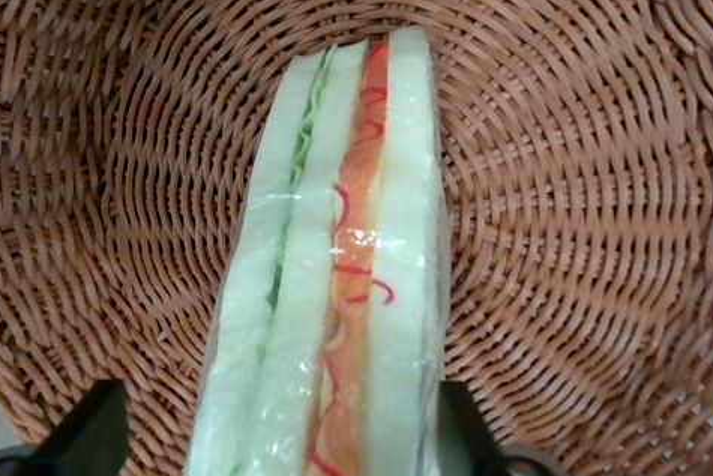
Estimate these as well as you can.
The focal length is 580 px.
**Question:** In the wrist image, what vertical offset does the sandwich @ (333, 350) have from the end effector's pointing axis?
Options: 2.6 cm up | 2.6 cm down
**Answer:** 2.6 cm up

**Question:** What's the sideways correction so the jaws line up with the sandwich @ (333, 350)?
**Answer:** 1.3 cm right

